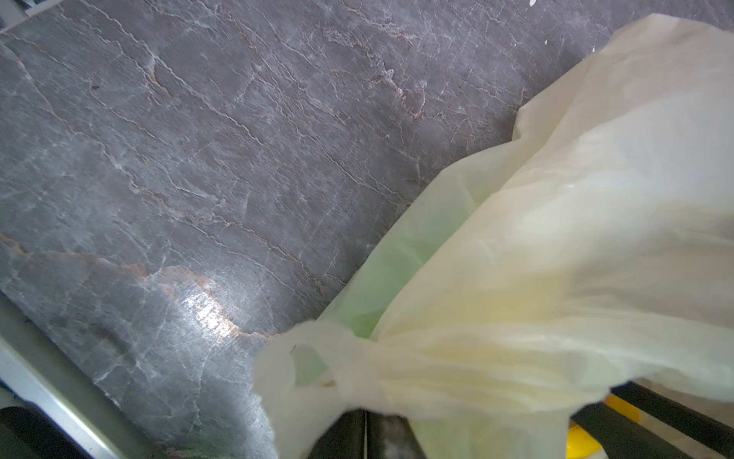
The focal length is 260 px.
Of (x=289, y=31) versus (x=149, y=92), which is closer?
(x=149, y=92)

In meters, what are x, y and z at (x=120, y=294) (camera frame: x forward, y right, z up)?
(0.129, -0.124, -0.036)

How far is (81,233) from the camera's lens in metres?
0.127

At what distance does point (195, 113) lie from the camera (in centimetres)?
14.4

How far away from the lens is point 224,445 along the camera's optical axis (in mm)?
136

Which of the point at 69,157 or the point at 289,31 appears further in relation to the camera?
the point at 289,31

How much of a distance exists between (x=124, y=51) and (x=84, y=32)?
19 mm

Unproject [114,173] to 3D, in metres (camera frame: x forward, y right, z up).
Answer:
(0.132, -0.131, 0.022)

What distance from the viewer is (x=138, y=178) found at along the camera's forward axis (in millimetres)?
135

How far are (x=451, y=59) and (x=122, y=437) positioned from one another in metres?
0.284

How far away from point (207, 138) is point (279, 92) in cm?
4.9

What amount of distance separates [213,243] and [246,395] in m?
0.080

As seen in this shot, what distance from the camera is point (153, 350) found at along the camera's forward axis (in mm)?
131

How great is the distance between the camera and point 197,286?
0.453 ft

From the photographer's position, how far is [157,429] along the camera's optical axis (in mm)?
129

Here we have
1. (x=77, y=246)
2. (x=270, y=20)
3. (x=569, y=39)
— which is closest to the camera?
(x=77, y=246)

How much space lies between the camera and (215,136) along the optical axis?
14.5 cm

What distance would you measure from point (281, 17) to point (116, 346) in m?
0.193

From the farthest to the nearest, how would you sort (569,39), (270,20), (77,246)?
(569,39)
(270,20)
(77,246)

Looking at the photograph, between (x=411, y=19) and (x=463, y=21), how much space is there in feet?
0.143

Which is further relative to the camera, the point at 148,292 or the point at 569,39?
the point at 569,39

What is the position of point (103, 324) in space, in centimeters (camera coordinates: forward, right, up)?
(12.7, -13.0, -4.9)

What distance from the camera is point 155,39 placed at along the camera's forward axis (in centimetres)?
14.1
